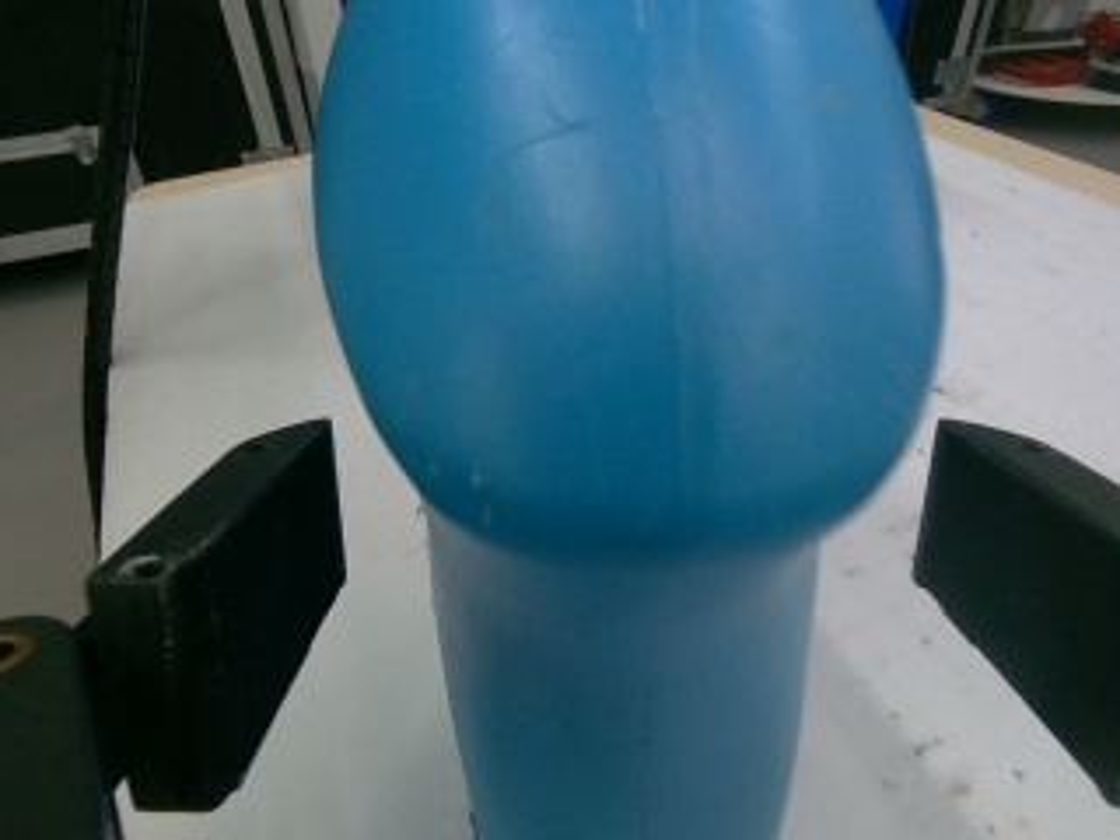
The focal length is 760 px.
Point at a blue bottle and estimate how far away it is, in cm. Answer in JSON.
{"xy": [628, 253], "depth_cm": 4.6}
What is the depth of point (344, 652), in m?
0.21
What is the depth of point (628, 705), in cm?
7.0
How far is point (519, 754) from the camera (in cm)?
7.9
